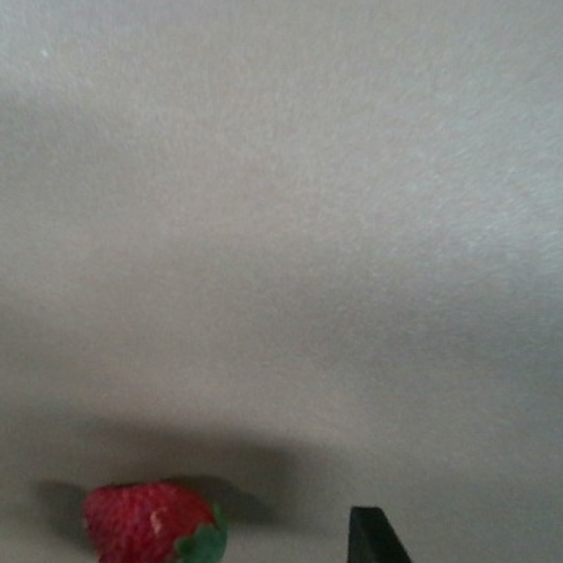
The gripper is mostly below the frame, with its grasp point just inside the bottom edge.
<question>How big a vertical shift, in the gripper's frame, aims the gripper at the strawberry in cm? Use a full sentence.</question>
<answer>In the gripper frame, the vertical correction needed to align with the strawberry is 0.9 centimetres up.</answer>
<question>Report the depth value at the strawberry. Use cm. Use a full sentence.</question>
<answer>From the look of it, the strawberry is 14.7 centimetres from the camera.</answer>
